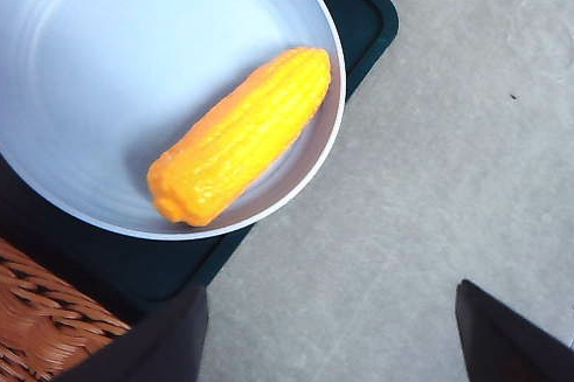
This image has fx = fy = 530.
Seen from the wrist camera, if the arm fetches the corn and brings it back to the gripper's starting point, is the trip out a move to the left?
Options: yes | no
yes
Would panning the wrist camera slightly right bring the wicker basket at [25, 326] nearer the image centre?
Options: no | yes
no
